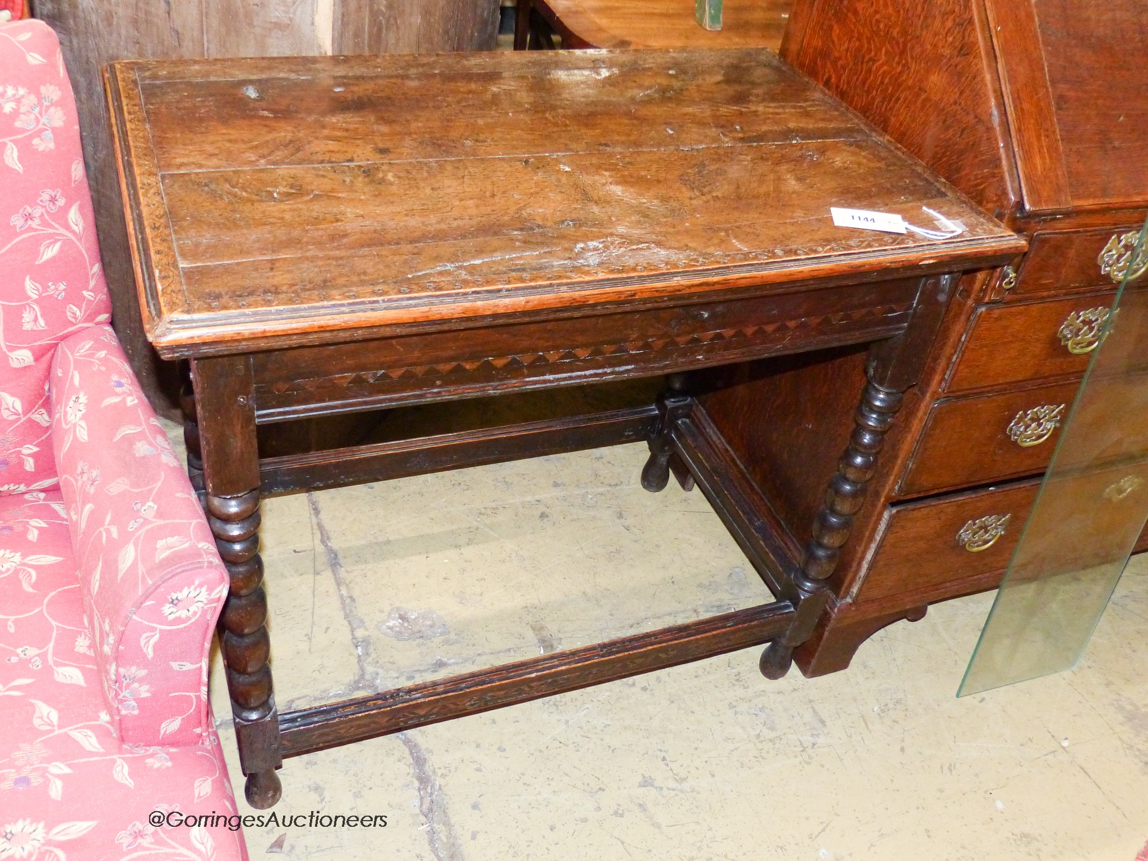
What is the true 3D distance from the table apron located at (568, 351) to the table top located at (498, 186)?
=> Approximately 19 centimeters
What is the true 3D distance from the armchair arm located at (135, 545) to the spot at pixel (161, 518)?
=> Approximately 3 centimeters
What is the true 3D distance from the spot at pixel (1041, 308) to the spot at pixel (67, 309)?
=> Approximately 107 centimeters
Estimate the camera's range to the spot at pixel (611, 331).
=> Approximately 158 centimeters
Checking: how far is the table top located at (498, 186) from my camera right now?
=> Approximately 163 centimeters
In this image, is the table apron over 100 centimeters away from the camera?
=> Yes
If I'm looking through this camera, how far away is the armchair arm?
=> Approximately 146 centimeters
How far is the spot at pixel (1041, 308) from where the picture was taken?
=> Approximately 182 centimeters
